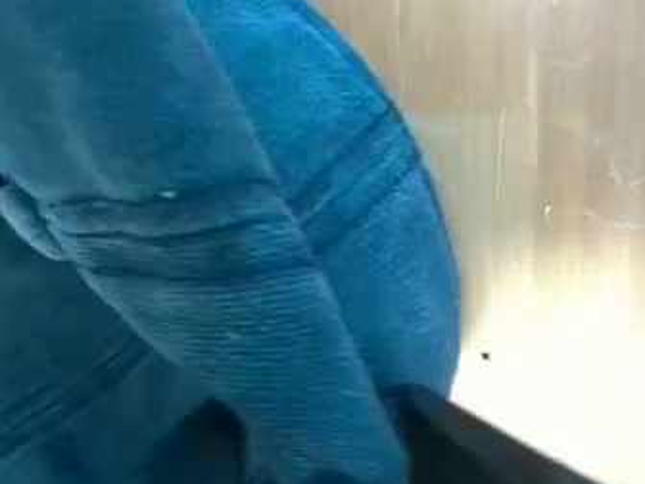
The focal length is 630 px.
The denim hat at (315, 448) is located 15mm from the end effector's fingertips.
